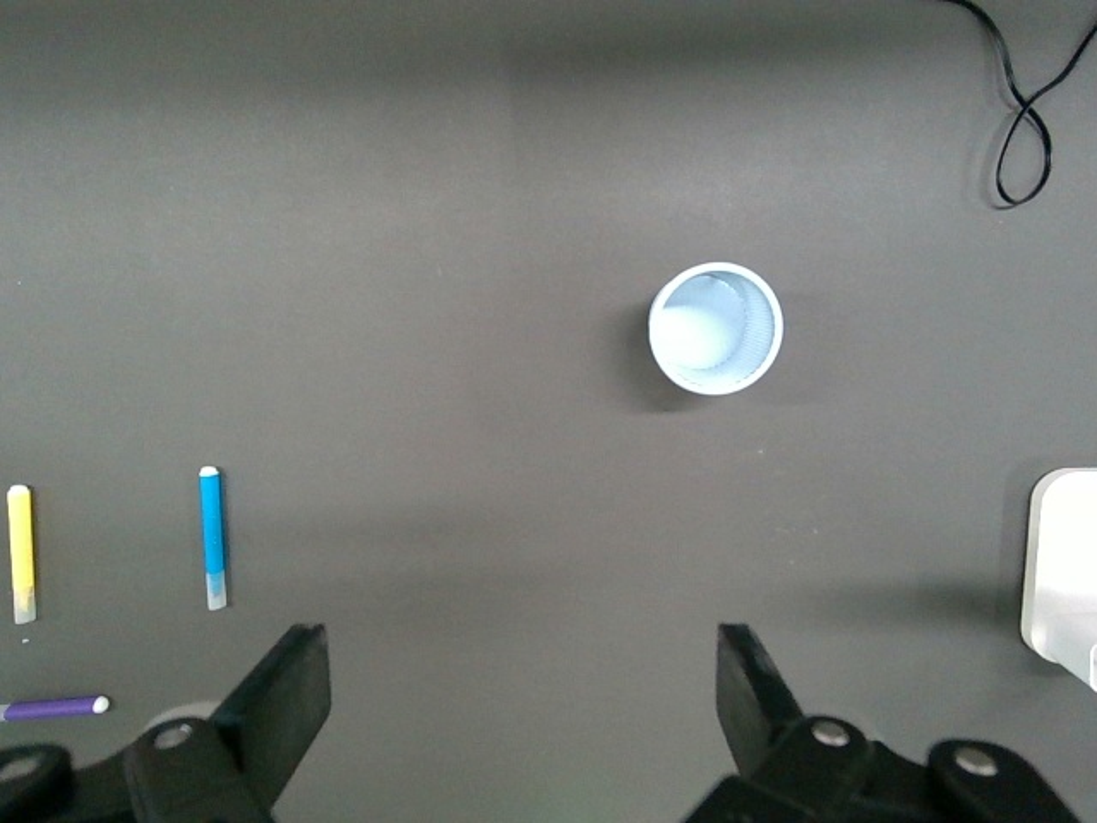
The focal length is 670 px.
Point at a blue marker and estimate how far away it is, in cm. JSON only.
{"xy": [208, 479], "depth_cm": 58.9}
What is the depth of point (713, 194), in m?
0.537
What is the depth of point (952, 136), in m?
0.520
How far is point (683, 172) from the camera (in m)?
0.536
